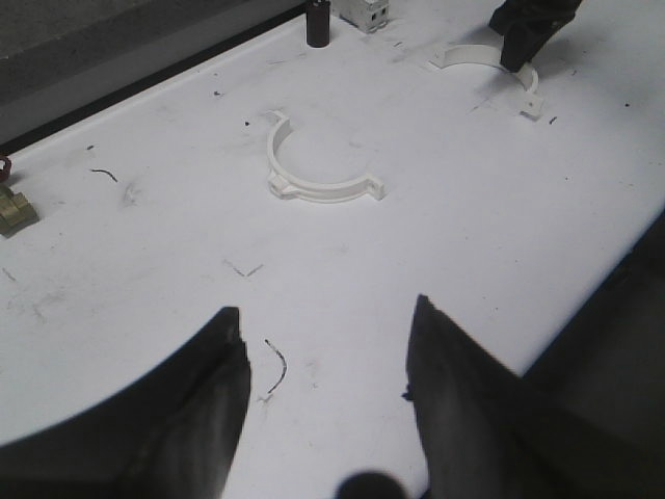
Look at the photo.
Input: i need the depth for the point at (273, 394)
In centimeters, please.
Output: 36.8cm.
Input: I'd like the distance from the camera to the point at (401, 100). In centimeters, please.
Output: 57.7cm.
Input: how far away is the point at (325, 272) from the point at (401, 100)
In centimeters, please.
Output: 24.7cm.
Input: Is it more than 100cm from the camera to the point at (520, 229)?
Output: No.
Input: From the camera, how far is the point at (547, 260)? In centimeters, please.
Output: 44.2cm.
